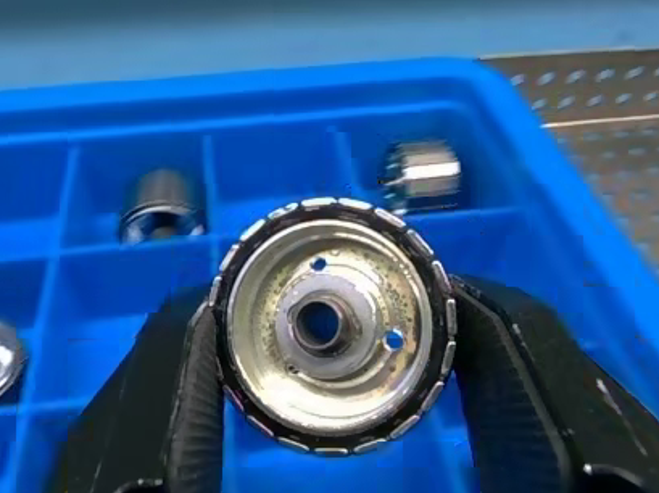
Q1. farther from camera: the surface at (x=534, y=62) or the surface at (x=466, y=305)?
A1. surface at (x=534, y=62)

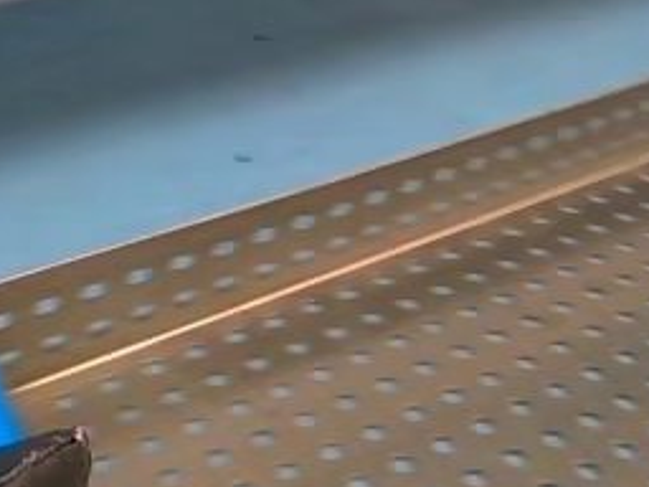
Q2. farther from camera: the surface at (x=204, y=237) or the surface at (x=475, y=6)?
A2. surface at (x=475, y=6)

